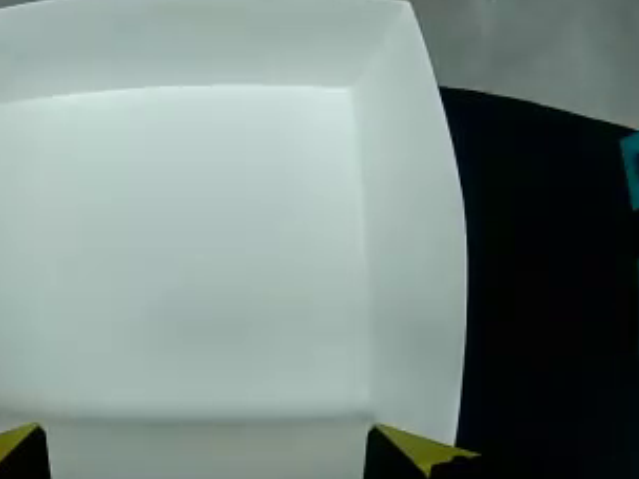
**Find the distance between the white shoebox seen at (173, 234) and the camera.
[A] 15.3cm [B] 23.2cm [C] 35.2cm**
[C] 35.2cm

**Need depth of the surface at (160, 337) from the camera.
[A] 95.1cm [B] 67.3cm [C] 47.6cm [D] 33.7cm**
[D] 33.7cm

**How much distance separates the camera from the surface at (339, 198)?
[A] 337.0cm [B] 164.2cm [C] 80.0cm [D] 39.0cm**
[D] 39.0cm

**which one is more distant the surface at (87, 251) or the surface at (213, 7)
[A] the surface at (87, 251) [B] the surface at (213, 7)**
[A] the surface at (87, 251)

**Can you measure the surface at (213, 7) to the white shoebox seen at (173, 234)?
[A] 39.8cm [B] 27.1cm [C] 18.5cm**
[C] 18.5cm

**Length of the straight line joining the surface at (87, 251) and the surface at (236, 133)?
[A] 3.7cm [B] 16.4cm [C] 7.8cm**
[B] 16.4cm

**Tell me the distance from the camera to the surface at (3, 408).
[A] 17.6cm [B] 29.2cm**
[B] 29.2cm

**Camera-to-surface at (236, 133) range?
[A] 64.2cm [B] 37.6cm [C] 12.9cm [D] 22.1cm**
[B] 37.6cm

